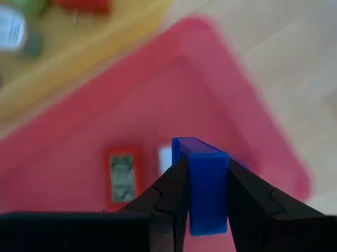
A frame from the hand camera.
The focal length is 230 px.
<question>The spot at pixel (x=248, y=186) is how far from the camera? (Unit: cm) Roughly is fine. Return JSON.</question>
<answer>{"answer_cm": 7}</answer>
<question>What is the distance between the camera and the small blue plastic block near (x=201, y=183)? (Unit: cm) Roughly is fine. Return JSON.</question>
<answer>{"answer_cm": 9}</answer>
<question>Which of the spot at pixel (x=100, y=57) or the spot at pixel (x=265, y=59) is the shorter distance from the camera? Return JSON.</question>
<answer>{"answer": "spot at pixel (x=100, y=57)"}</answer>
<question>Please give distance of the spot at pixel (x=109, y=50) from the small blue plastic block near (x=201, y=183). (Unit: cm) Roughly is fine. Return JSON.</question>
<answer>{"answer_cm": 17}</answer>
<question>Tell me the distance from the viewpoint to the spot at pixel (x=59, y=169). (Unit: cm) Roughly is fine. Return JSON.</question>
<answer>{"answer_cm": 23}</answer>
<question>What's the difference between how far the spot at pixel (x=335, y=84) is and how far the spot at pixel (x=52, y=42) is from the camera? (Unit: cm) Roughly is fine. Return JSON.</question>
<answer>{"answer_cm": 4}</answer>
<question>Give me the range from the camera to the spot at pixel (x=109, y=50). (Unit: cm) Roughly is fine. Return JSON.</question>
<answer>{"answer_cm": 22}</answer>
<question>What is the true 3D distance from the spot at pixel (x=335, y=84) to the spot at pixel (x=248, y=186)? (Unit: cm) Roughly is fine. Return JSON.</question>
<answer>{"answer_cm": 27}</answer>
